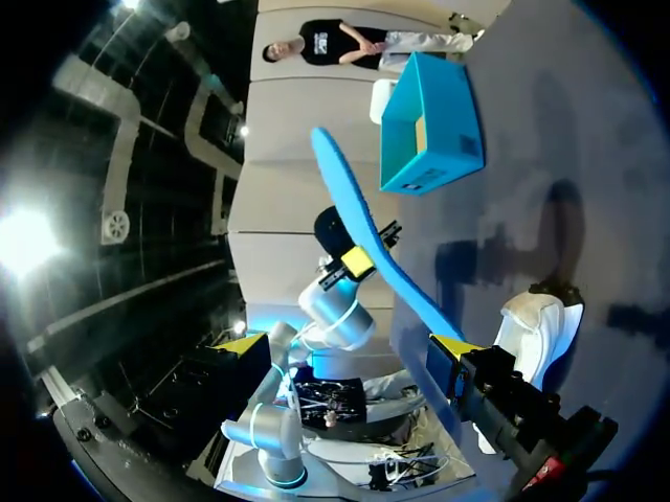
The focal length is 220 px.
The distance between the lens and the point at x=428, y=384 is 22.0 inches.
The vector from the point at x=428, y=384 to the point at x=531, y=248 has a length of 19.7 inches.
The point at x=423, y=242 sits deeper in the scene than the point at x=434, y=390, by 7.1 inches.
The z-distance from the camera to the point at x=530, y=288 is 7.8 inches.
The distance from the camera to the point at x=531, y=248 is 10.2 inches.
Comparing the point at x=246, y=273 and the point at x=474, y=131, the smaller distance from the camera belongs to the point at x=474, y=131.
